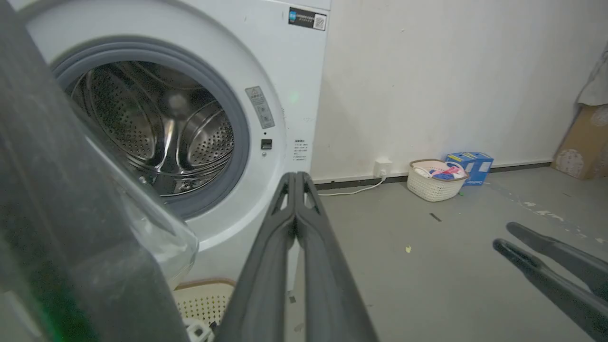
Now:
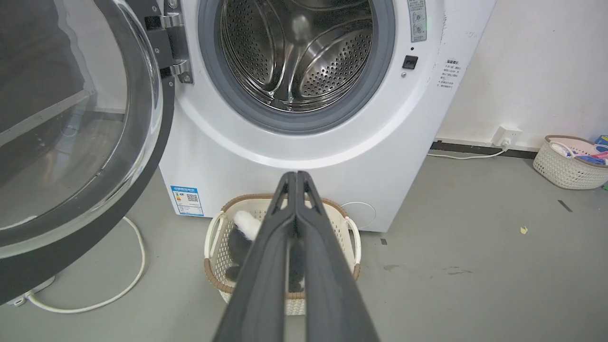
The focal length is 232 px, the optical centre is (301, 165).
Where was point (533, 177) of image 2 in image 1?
[409, 197]
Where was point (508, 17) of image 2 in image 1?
[358, 80]
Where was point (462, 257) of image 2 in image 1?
[363, 290]
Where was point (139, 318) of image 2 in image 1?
out of view
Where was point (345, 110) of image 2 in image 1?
[218, 190]
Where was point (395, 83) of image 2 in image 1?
[259, 162]
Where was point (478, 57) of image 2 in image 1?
[344, 111]
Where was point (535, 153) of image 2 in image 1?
[406, 176]
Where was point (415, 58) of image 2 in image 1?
[269, 140]
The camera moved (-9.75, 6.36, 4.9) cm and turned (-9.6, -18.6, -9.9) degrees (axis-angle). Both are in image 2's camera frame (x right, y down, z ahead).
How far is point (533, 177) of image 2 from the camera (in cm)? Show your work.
Same point in image 1: (409, 197)
Lens distortion: too large to triangulate
Depth by eye: about 99.7 cm
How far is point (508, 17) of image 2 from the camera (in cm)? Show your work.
Same point in image 1: (358, 80)
Lens distortion: too large to triangulate
Depth by eye: about 77.6 cm
